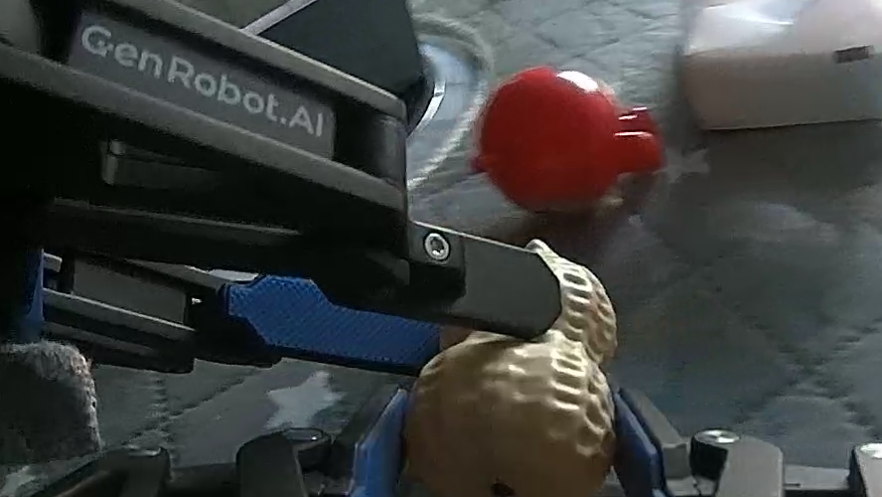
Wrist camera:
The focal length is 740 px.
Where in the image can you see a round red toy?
(559, 153)

